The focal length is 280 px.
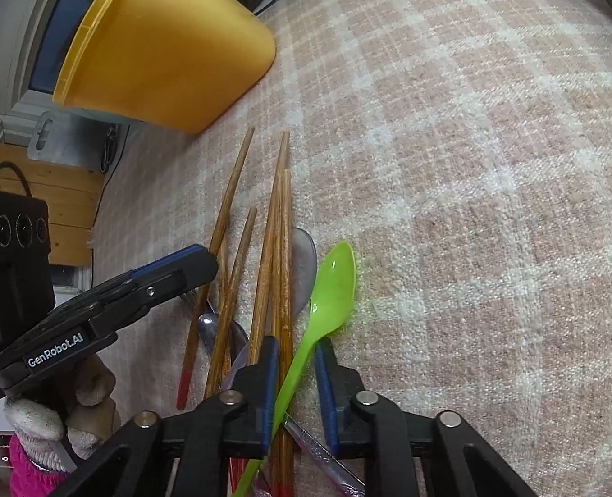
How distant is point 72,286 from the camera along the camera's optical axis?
1.561 ft

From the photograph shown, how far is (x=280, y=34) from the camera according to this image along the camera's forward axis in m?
0.19

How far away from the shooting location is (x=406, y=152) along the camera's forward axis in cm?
11.5

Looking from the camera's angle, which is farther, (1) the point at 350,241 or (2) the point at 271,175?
(2) the point at 271,175

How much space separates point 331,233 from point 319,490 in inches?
5.53

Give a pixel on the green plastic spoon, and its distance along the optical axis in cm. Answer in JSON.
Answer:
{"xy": [324, 310], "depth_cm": 12.0}

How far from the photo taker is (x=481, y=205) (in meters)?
0.09

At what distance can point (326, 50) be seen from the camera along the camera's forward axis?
0.15m

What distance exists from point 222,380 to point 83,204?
60.8 centimetres

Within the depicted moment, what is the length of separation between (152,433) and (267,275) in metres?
0.10

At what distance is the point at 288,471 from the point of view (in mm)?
117

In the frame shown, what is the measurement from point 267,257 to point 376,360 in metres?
0.07

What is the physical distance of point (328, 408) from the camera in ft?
0.24

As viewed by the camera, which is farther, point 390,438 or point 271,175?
point 271,175

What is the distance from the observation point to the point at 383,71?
0.13 meters

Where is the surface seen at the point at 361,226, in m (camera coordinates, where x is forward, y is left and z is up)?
(0.124, -0.025, 0.010)

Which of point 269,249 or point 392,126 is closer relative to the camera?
point 392,126

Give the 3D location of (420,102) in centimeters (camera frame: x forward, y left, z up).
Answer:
(11.3, -5.6, 7.1)
